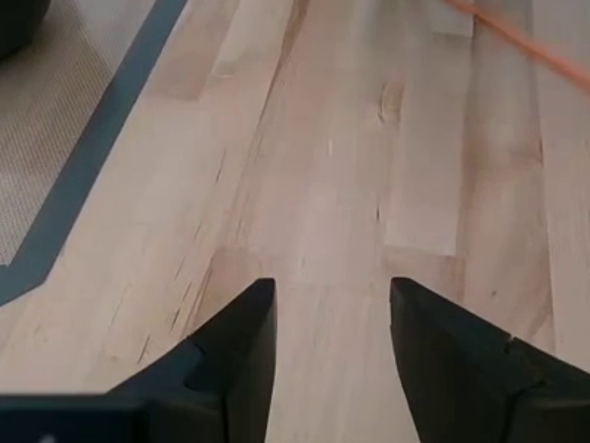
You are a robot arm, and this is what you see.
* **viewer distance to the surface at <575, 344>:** 242 mm
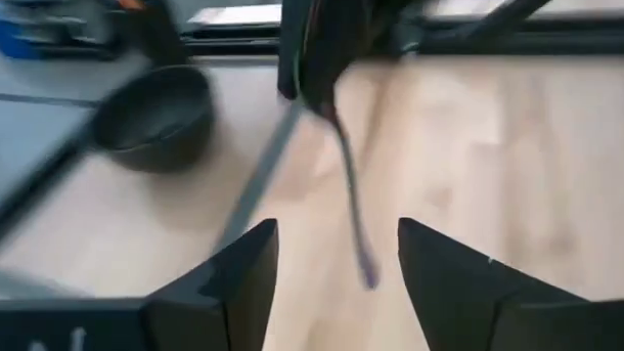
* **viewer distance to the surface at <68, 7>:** 2400 mm
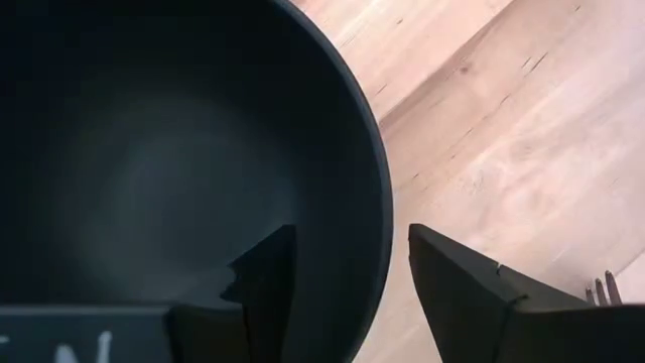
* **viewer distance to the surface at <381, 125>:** 164 mm
